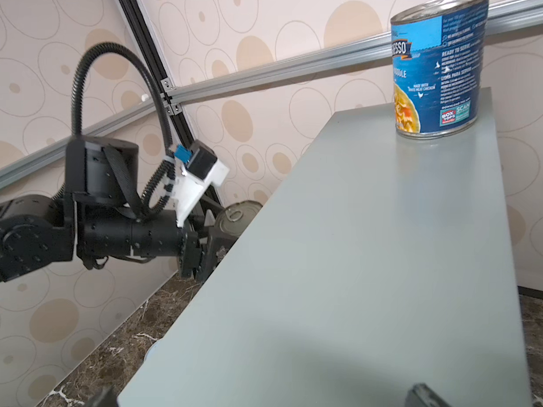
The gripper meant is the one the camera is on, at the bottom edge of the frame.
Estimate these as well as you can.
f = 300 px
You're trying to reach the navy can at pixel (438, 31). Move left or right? right
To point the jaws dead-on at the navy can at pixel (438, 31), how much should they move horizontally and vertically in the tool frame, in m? right 0.162 / up 0.122
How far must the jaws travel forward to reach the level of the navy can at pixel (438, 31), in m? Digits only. 0.254
